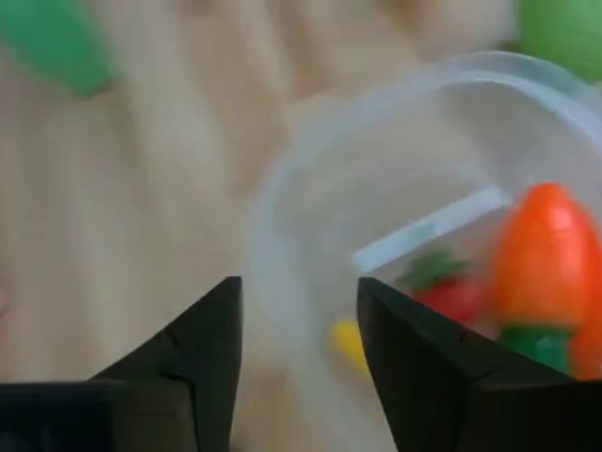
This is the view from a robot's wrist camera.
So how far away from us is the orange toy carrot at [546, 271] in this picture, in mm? 169 millimetres
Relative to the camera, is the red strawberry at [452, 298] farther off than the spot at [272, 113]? no
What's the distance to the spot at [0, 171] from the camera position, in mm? 245 millimetres
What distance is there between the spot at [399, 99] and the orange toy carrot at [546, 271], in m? 0.127 metres
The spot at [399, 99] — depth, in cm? 24.6 centimetres
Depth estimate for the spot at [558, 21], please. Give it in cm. 21.7 centimetres
